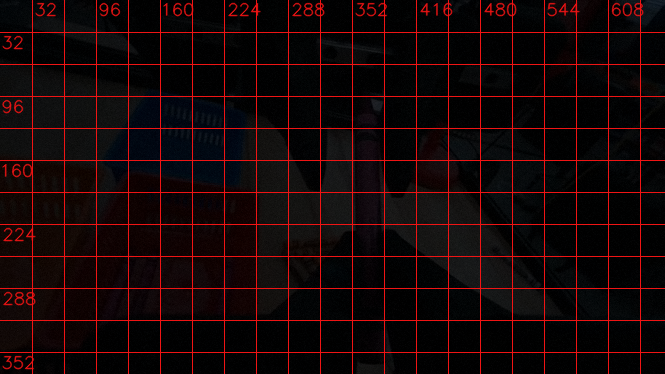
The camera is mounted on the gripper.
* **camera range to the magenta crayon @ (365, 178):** 11 cm
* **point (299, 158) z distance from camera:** 11 cm
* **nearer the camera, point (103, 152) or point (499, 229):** Point (103, 152)
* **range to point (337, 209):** 43 cm
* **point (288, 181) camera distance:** 44 cm
